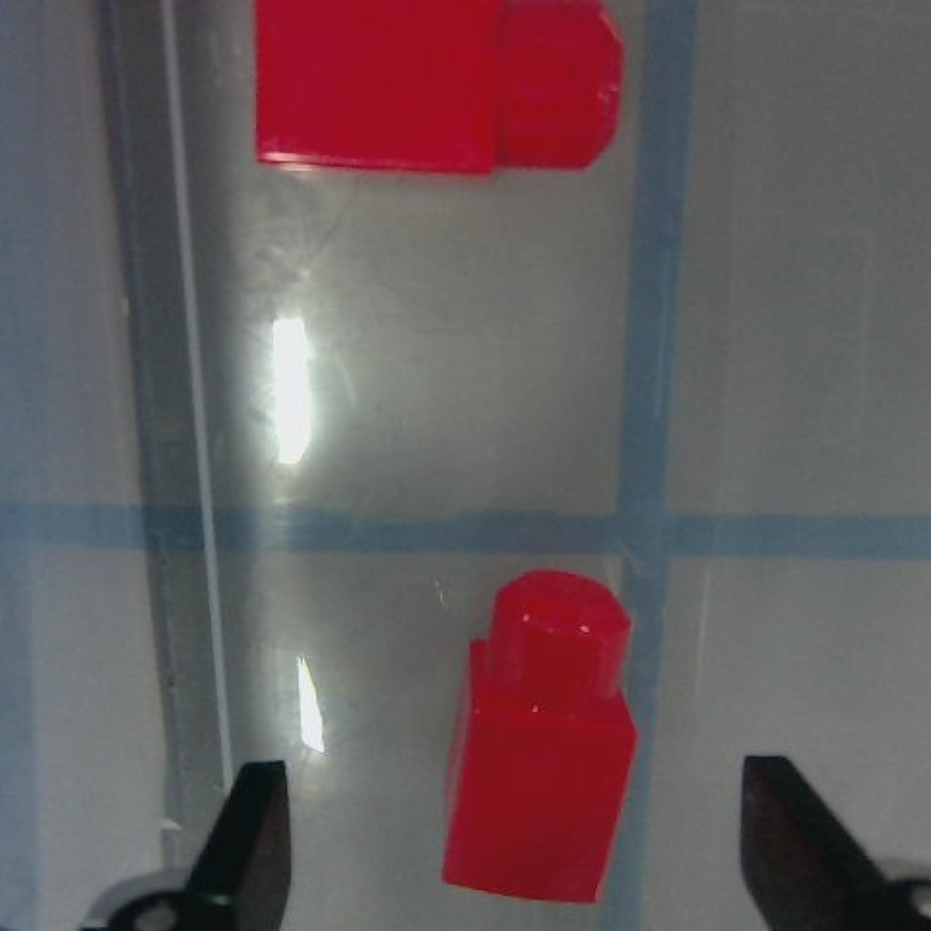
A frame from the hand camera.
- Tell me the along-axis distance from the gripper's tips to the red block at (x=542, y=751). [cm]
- 0.5 cm
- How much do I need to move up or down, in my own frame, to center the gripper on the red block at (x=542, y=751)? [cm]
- up 0.5 cm
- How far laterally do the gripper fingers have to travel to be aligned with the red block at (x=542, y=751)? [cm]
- right 0.6 cm
